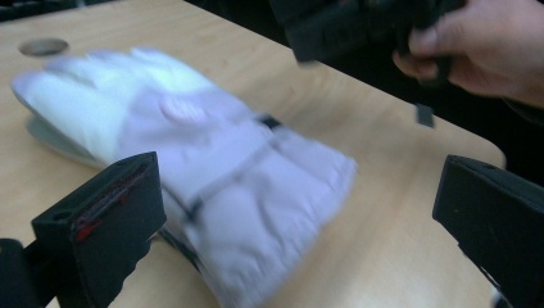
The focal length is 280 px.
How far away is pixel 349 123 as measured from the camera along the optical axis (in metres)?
0.319

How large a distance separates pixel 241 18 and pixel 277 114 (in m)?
0.266

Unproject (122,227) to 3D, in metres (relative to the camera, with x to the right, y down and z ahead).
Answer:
(-0.036, 0.018, 0.067)

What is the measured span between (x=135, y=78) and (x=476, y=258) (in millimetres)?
214

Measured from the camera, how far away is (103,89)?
192 millimetres

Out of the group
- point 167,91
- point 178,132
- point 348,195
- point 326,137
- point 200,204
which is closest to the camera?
point 200,204

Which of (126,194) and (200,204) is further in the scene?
(200,204)

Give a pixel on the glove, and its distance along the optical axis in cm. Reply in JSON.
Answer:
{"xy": [191, 148], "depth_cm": 16.8}

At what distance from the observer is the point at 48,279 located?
5.5cm

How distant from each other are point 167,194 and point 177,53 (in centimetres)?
28.1

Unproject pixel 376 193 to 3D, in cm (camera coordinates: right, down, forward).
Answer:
(9.6, 3.6, 25.2)

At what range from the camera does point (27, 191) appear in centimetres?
20.4

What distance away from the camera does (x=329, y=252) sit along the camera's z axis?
0.205 meters

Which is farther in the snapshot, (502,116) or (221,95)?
(502,116)

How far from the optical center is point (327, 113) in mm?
326

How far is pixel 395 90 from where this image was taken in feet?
1.284

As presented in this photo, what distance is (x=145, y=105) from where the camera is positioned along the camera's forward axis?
0.183m

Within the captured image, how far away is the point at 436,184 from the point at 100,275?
0.949 feet
